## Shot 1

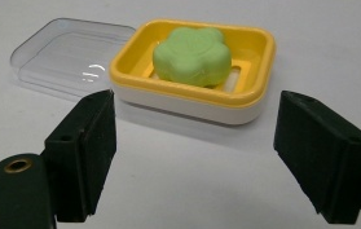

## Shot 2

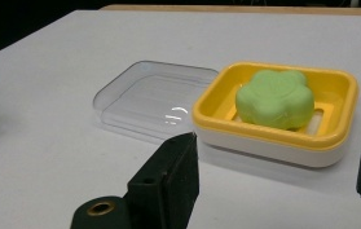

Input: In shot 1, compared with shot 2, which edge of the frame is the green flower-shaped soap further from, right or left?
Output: Right.
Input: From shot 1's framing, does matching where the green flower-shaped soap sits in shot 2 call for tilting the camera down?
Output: No.
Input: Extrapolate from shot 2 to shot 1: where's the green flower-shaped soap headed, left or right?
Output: Left.
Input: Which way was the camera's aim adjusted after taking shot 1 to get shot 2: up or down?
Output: Up.
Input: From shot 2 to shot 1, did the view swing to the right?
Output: Yes.
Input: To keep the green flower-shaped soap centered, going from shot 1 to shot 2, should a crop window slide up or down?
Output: Down.
